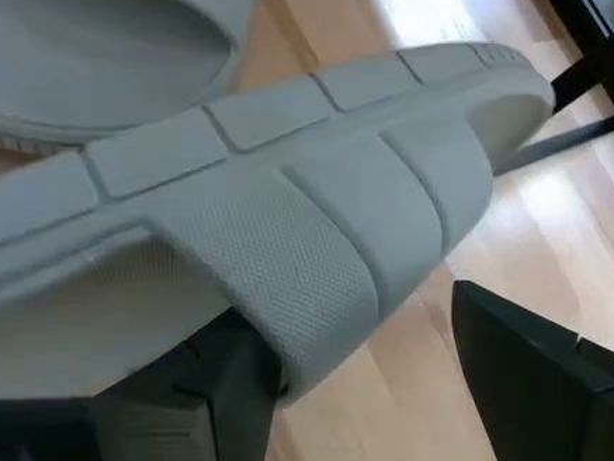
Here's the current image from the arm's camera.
What's the straight distance from the surface at (415, 450) over to the surface at (267, 274) in cm? No need to be exact. 14 centimeters.
How far away from the viewer does the surface at (267, 274) sit in cm? No need to be exact. 9 centimeters.
Could you work out the distance between the surface at (512, 367) and the surface at (27, 121) in cm? No need to be exact. 17 centimeters.
Work out how far the surface at (415, 450) is from the camera's viewpoint. (in cm) No need to be exact. 19 centimeters.
